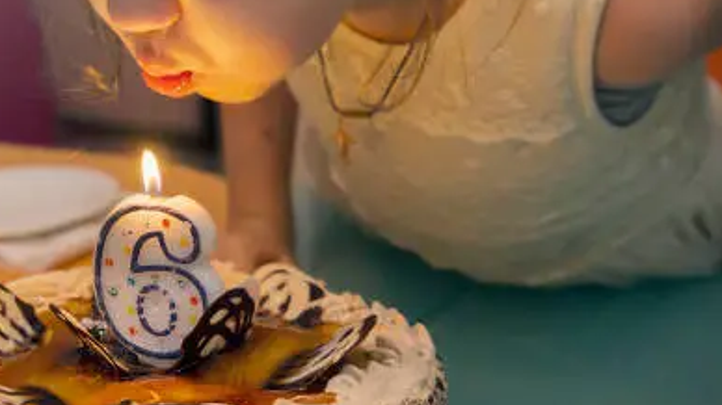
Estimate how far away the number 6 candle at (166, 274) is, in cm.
60.0
